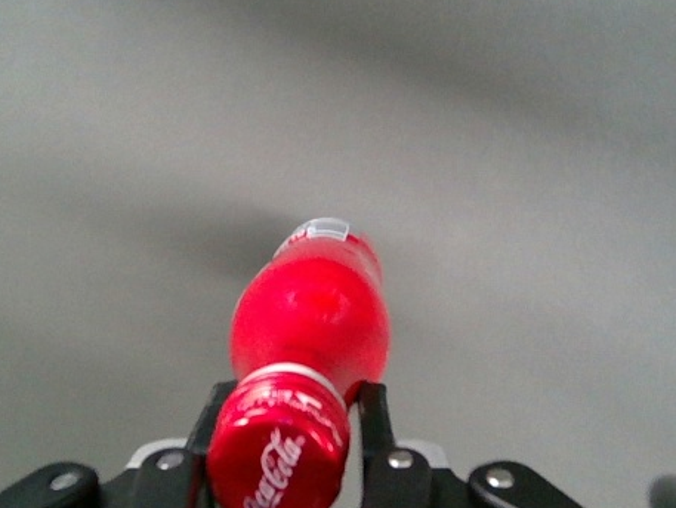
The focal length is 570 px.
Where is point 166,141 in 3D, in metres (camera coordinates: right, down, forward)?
(-0.129, -0.085, 0.421)

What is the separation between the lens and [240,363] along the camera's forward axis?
0.159 meters

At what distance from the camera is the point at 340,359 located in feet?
0.485

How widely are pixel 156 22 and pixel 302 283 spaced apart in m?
0.327

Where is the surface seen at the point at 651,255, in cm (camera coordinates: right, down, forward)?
(22.6, 0.1, 41.4)

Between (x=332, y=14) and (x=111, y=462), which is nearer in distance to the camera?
(x=332, y=14)

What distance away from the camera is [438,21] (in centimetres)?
39.5

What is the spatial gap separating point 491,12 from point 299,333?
331 mm

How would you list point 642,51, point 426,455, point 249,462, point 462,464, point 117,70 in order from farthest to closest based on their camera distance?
point 462,464 → point 117,70 → point 642,51 → point 426,455 → point 249,462

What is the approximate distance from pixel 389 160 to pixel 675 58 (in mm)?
209

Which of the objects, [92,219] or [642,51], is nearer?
[642,51]

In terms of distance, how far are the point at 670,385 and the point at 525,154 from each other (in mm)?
203

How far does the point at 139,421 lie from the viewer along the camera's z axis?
18.13 inches

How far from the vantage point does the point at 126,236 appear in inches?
17.14

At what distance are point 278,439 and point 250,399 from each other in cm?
1.0

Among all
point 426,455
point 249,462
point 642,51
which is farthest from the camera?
point 642,51

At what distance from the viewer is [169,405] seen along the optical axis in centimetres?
45.6

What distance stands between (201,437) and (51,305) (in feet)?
1.248

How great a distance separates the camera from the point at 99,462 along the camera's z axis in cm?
46.9

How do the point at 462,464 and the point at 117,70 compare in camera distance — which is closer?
the point at 117,70

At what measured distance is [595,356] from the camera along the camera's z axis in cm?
42.9

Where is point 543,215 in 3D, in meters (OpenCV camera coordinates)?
(0.149, -0.028, 0.413)

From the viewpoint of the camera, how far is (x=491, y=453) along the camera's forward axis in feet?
1.467
